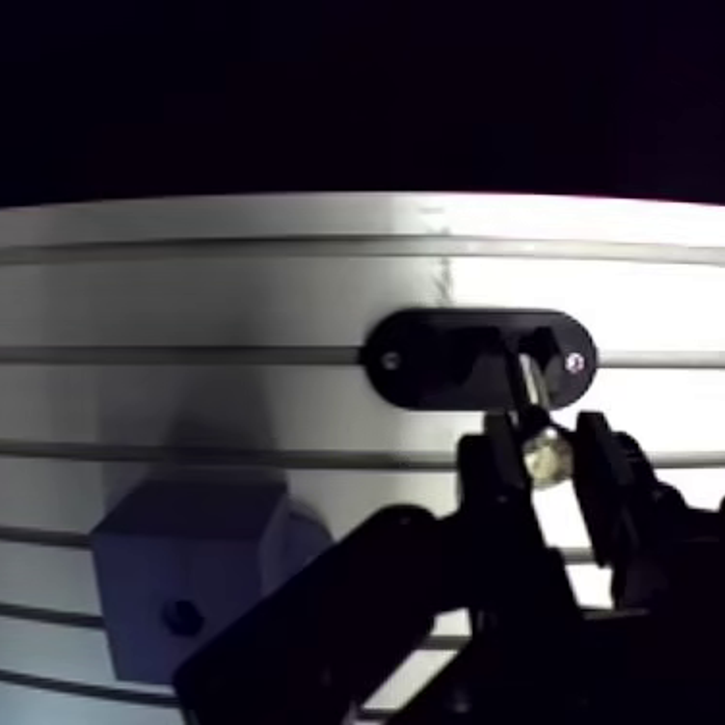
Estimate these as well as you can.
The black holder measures 4.4 centimetres across.
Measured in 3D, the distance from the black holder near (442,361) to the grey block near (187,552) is 13.4 centimetres.
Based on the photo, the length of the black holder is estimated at 10.7 centimetres.
